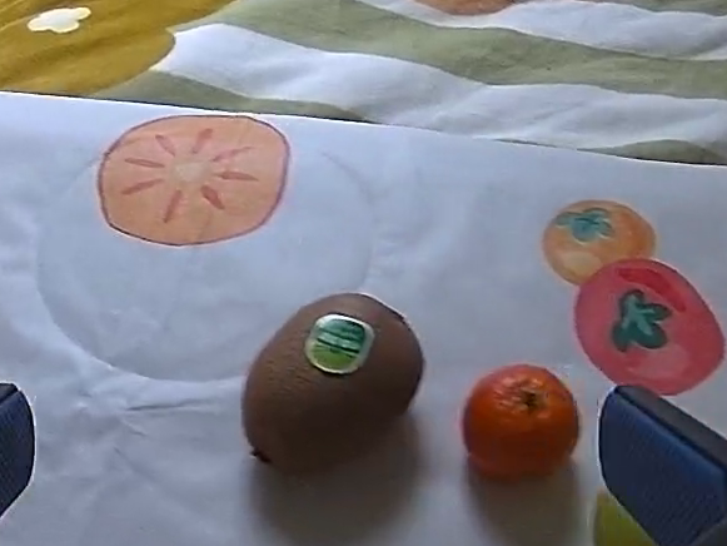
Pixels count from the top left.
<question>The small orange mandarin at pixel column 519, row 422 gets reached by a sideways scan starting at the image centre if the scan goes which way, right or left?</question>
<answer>right</answer>
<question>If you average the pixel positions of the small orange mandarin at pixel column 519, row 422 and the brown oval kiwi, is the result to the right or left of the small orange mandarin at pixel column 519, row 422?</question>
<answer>left</answer>
